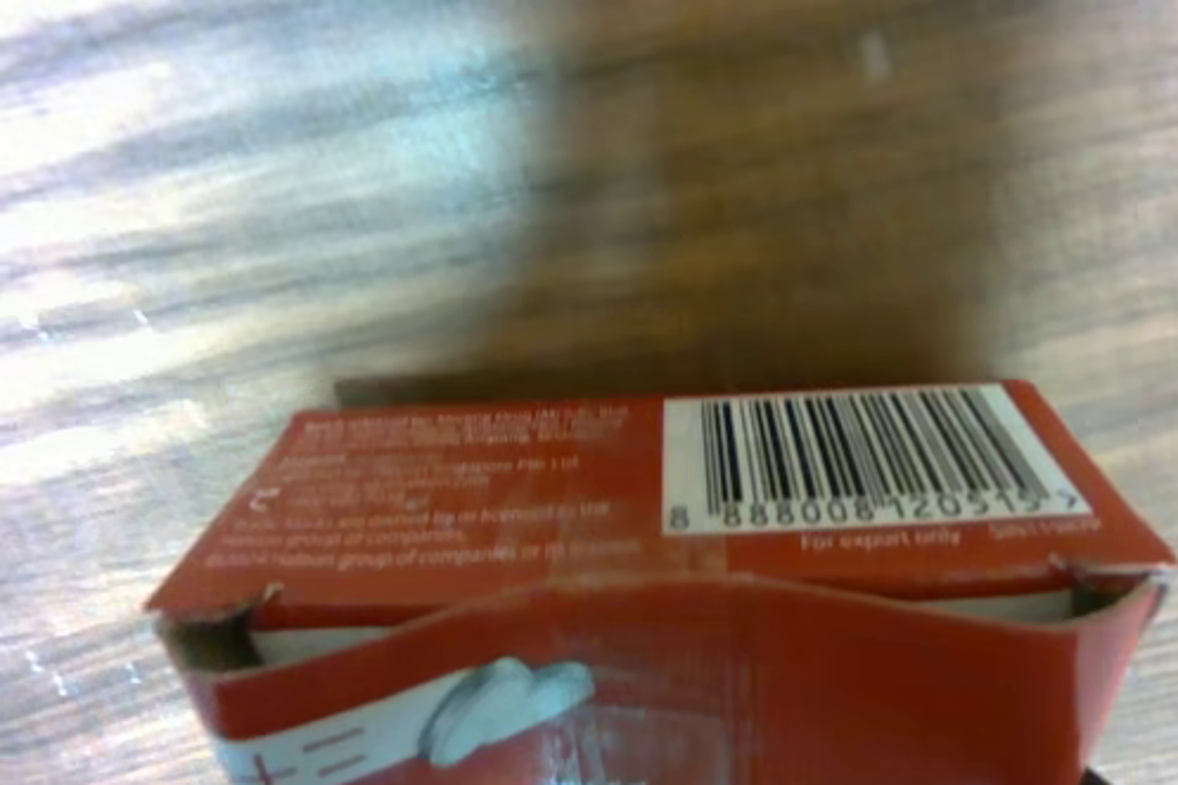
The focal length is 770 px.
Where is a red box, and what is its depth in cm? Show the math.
Position in the image: (648, 624)
Edges: (162, 630), (1151, 614)
Span in the image = sqrt((1151 - 162)^2 + (630 - 614)^2) = 989 px
Real span ≈ 6.7 cm
Distance = focal length * real span / span in the image = 770 * 6.7 / 989 = 5.2 cm
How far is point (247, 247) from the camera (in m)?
0.074
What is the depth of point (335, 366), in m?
0.080
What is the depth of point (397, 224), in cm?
7.3
